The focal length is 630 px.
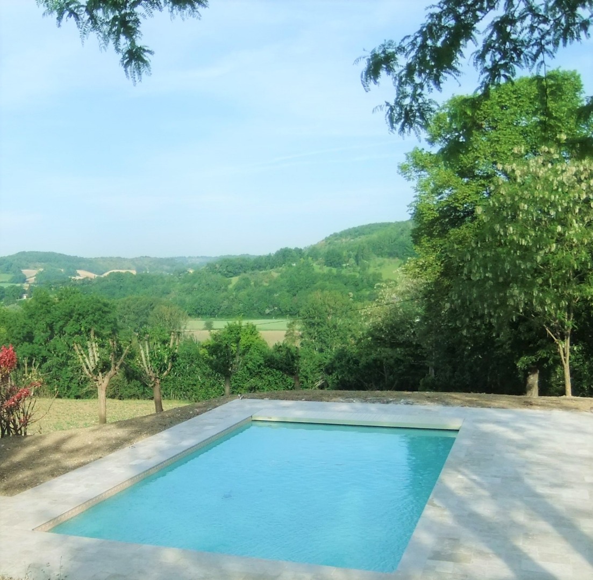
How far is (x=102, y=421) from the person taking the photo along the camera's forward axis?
12.0m

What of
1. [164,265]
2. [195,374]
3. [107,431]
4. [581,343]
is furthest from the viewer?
[164,265]

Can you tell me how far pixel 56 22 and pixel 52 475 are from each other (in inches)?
205

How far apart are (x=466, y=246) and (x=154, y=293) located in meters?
37.0

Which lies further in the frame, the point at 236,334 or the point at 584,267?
the point at 236,334

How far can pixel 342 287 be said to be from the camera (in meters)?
48.7

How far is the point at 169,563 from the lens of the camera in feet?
15.8

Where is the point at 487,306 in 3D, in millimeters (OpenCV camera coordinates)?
(3985, 353, 13203)

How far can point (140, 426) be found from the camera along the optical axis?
978 cm

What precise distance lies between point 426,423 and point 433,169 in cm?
986

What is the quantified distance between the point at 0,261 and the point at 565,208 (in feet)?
190

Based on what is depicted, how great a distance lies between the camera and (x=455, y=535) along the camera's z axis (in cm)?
521

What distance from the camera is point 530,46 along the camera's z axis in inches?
183

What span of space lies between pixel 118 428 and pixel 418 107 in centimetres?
684

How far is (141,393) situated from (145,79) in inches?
1164

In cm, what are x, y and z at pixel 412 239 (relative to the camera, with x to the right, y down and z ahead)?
(351, -154, 1925)

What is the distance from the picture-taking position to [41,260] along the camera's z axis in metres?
60.1

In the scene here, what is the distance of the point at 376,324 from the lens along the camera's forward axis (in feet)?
86.7

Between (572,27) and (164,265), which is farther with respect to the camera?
(164,265)

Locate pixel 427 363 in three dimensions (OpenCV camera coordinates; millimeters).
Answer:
(4668, 2641, 22656)

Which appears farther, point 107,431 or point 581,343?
point 581,343

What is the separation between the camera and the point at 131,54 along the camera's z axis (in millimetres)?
4324

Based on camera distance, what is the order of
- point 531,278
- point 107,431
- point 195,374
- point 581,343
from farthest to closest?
point 195,374, point 581,343, point 531,278, point 107,431
